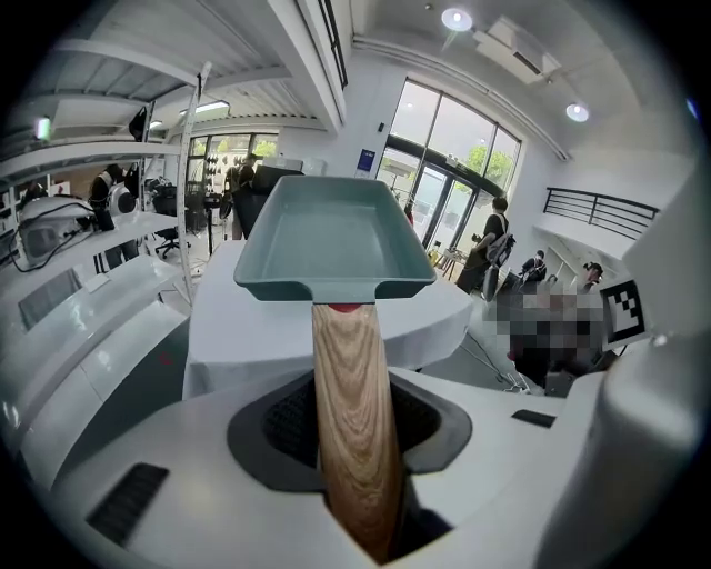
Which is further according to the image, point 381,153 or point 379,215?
point 381,153

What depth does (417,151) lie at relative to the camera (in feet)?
10.237

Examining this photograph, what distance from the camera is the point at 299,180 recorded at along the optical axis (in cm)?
17.5

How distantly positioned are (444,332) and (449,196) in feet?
13.936

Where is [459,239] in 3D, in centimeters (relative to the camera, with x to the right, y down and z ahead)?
(278.1, -118.8, 390.7)

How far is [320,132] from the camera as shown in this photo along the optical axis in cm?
283.7

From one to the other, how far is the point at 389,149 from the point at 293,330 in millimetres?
4352

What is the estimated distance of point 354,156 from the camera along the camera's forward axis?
3073 millimetres

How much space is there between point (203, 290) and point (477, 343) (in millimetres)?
2476

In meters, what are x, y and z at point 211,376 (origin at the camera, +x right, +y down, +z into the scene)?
(-0.233, 0.151, 0.204)

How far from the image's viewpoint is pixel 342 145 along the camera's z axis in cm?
296.3

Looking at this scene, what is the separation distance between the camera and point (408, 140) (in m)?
3.018

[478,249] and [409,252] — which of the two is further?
[478,249]

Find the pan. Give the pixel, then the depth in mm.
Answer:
(331, 239), 158 mm

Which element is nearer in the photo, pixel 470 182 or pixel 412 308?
pixel 412 308

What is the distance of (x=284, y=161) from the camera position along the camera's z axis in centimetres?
282.1

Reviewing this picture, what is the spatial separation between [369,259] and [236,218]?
2.961 ft

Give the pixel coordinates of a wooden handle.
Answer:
(353, 423)

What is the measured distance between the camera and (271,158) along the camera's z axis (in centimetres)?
276.2
